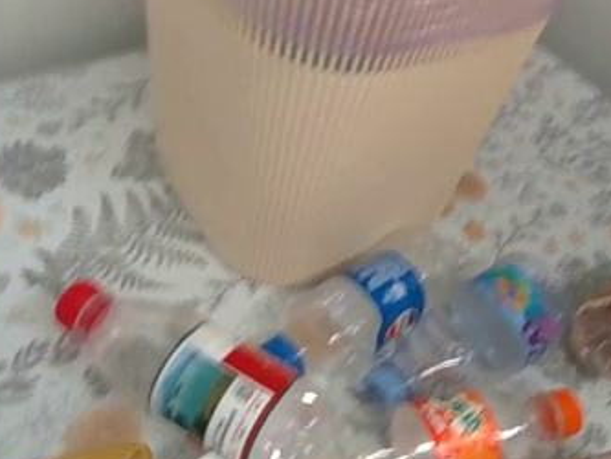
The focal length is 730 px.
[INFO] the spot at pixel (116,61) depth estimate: 26 in
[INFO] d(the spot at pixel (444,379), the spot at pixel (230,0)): 10 in
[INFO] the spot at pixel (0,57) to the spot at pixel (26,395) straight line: 13 in
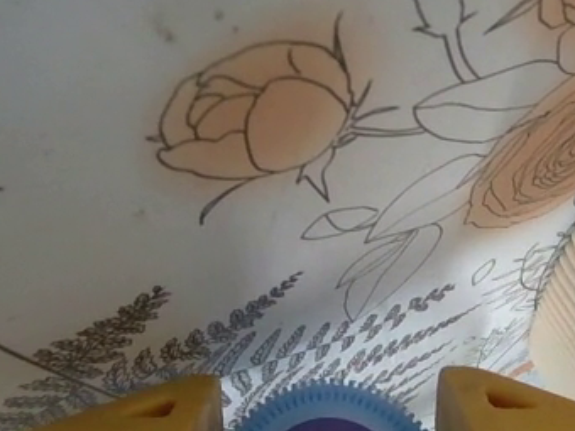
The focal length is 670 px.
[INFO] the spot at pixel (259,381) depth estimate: 4 in
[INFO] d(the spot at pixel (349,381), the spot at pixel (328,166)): 3 in
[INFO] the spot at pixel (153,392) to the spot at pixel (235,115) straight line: 2 in
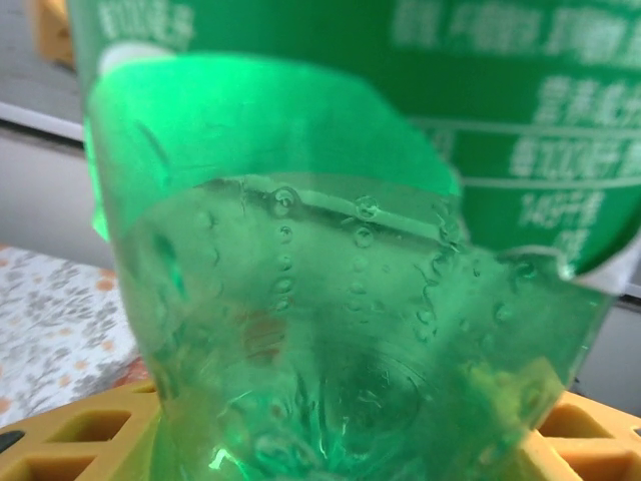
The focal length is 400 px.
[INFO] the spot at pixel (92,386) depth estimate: 20 in
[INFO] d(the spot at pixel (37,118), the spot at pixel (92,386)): 19 in
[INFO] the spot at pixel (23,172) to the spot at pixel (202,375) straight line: 35 in
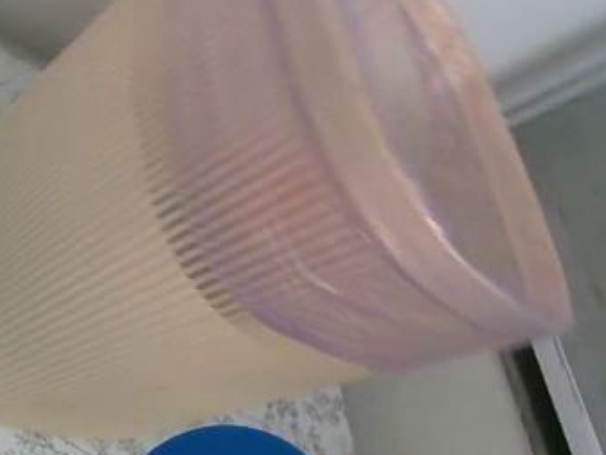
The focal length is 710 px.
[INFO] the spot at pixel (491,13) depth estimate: 29 in
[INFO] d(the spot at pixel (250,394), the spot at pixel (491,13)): 20 in
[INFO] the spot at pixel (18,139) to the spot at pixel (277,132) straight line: 7 in
